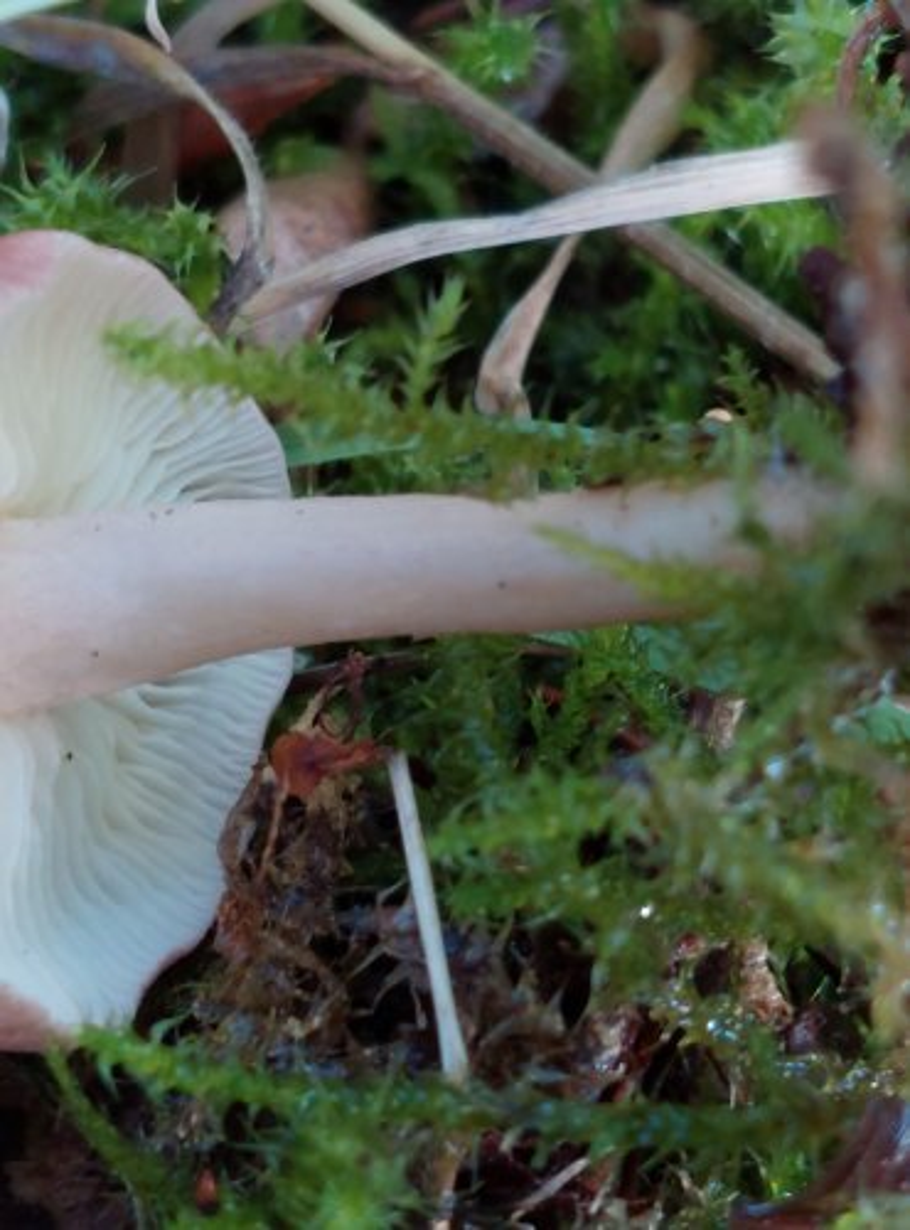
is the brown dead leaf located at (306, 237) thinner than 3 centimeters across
Yes.
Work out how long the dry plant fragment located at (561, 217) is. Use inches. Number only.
1.8
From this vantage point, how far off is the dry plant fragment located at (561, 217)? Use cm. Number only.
20.9
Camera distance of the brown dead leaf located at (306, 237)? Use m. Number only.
0.230
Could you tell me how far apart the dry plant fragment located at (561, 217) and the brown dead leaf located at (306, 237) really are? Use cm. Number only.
3.1
